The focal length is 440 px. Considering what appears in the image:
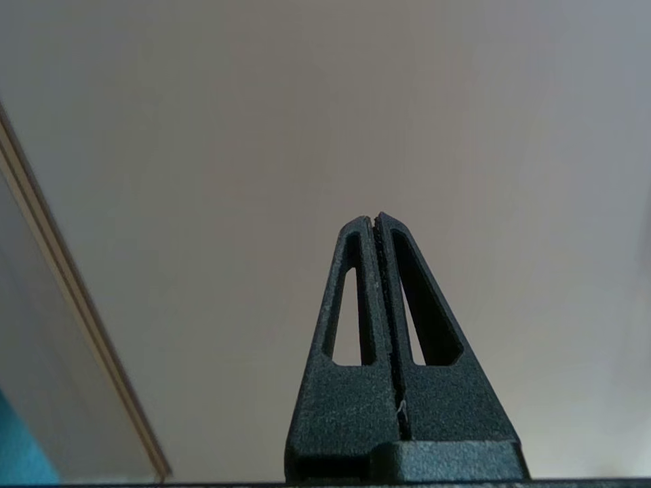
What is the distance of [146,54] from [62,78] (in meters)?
0.12

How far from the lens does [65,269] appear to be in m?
0.71

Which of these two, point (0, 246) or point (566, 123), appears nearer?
point (566, 123)

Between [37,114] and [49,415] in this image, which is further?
[49,415]

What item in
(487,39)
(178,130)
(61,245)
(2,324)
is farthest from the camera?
(2,324)

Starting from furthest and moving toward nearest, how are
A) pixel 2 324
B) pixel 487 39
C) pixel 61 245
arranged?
1. pixel 2 324
2. pixel 61 245
3. pixel 487 39

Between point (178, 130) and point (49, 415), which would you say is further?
point (49, 415)

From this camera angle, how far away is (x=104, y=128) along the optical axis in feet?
1.92

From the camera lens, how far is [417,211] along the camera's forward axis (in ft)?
1.93

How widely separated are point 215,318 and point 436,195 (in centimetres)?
39.2

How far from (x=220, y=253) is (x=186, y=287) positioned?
0.09 meters

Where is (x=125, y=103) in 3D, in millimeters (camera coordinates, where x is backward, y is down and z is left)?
(-565, -179, 254)

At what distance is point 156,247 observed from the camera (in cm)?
65.9

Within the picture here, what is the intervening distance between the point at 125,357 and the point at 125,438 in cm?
26.4

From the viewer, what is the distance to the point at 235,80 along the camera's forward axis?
1.766ft

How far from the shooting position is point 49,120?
0.59m

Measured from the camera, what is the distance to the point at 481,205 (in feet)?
1.88

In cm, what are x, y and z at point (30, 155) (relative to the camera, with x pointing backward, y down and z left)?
(-61.6, -12.3, 40.9)

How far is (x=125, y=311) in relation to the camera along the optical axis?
2.372 ft

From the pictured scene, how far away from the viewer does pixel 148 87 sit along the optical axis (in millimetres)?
554

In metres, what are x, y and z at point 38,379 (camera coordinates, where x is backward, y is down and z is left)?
(-0.867, 0.269, 0.564)

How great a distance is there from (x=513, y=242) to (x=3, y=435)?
4.714ft

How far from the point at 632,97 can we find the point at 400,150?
27.1 cm
